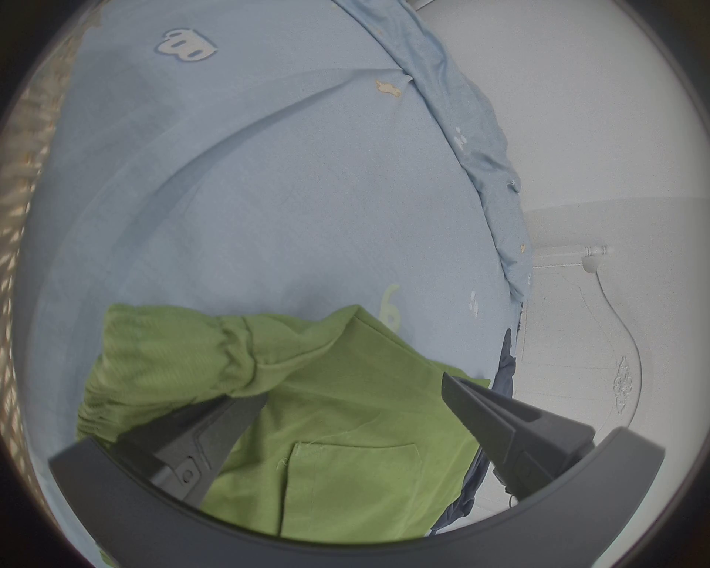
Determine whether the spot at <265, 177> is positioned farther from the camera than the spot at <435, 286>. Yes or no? No.
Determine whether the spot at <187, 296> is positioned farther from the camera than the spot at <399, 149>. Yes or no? No.
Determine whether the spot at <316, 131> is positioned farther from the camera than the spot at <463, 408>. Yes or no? Yes.
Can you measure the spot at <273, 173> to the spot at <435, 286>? About 16.3 cm.
